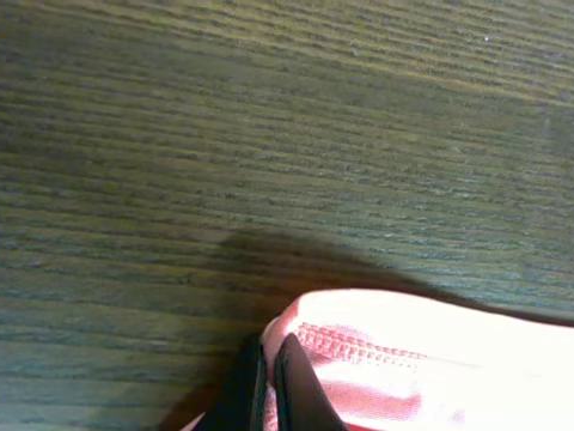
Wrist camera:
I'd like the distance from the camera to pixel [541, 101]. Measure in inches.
About 4.5in
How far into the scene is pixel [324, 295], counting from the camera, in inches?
About 3.9in
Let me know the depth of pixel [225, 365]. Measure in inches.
About 3.9in
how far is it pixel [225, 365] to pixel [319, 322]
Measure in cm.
About 2.7cm
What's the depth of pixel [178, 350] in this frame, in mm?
About 96mm
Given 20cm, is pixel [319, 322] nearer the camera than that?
Yes
